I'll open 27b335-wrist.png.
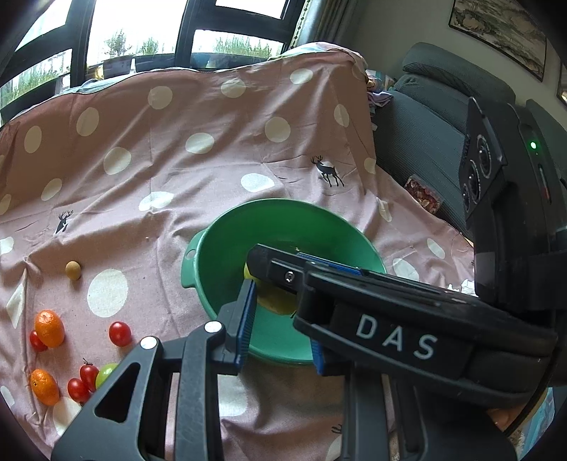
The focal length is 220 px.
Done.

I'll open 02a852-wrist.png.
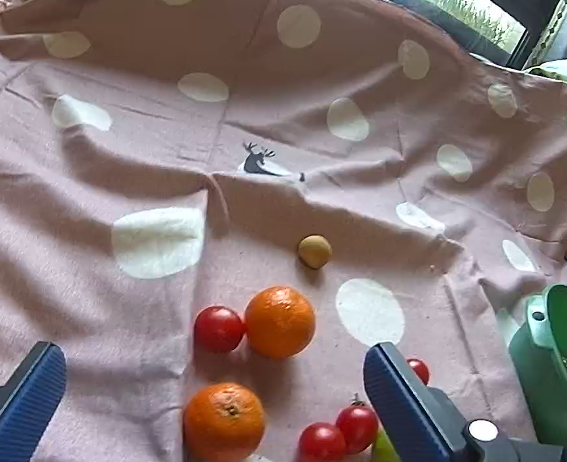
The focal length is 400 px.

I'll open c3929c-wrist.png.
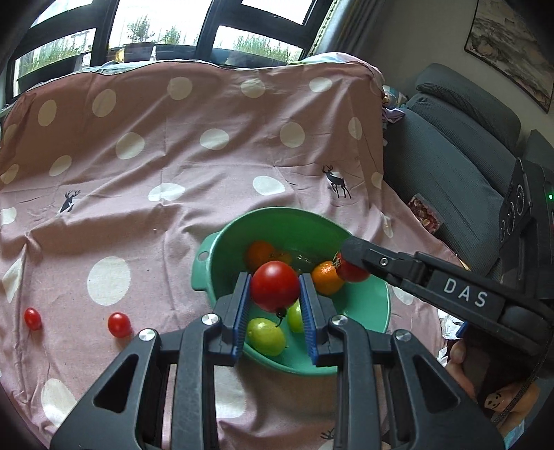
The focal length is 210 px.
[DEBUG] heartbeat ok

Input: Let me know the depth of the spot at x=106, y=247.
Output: Somewhere near 22.1 cm.
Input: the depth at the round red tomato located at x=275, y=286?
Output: Roughly 10.6 cm from the viewpoint.
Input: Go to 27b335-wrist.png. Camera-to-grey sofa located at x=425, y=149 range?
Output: It's about 55.8 cm away.
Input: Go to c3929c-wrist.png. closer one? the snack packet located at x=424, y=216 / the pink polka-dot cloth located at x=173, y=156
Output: That's the pink polka-dot cloth.
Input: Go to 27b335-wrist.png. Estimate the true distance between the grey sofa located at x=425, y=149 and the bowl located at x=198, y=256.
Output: It's about 71.1 cm.
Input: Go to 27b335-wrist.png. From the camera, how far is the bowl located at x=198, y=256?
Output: Close to 19.0 cm.
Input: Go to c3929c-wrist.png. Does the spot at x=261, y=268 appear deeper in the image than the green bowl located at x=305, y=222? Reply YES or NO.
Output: NO
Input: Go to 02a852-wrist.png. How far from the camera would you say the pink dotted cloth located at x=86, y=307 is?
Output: Maybe 21.4 cm.
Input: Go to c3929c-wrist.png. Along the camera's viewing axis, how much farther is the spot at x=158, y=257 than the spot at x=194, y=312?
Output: That's about 4.7 cm.
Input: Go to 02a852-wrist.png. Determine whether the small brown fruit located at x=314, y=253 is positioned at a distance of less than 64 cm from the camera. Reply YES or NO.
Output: YES
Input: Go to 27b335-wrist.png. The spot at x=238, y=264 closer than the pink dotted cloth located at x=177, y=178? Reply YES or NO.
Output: YES
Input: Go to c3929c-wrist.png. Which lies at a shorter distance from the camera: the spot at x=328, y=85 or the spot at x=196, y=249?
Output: That would be the spot at x=196, y=249.
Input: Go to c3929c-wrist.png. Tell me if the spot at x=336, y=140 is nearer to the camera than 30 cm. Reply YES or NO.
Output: NO
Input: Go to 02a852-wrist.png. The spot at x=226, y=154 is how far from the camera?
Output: Close to 40.3 cm.
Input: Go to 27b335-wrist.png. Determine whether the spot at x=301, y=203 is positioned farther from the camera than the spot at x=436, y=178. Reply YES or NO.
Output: NO
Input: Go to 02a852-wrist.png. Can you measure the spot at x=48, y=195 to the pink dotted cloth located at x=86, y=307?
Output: I'd say 9.8 cm.
